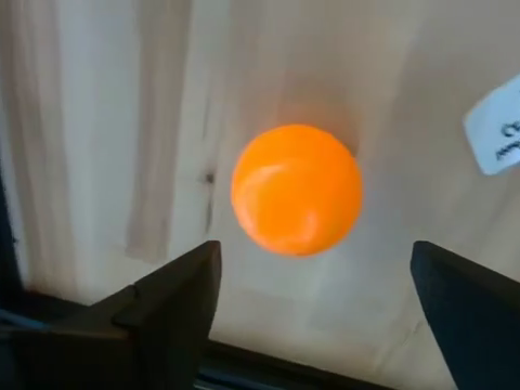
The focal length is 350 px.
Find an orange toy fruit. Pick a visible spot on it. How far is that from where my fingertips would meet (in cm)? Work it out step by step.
Where the fingertips would meet: pixel (325, 259), depth: about 11.0 cm
Orange toy fruit: pixel (296, 195), depth: about 12.4 cm
Ahead = object depth - fingertip depth = 12.4 - 11.0 = 1.4 cm
Right of the fingertips: about -0.9 cm
Down from the fingertips: about -2.0 cm
Straight-line distance = sqrt(ahead^2 + right^2 + down^2) = sqrt(1.4^2 + (-0.9)^2 + (-2.0)^2) = 2.6 cm
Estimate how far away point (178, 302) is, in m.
0.073
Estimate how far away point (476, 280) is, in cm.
7.8
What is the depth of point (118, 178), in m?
0.178
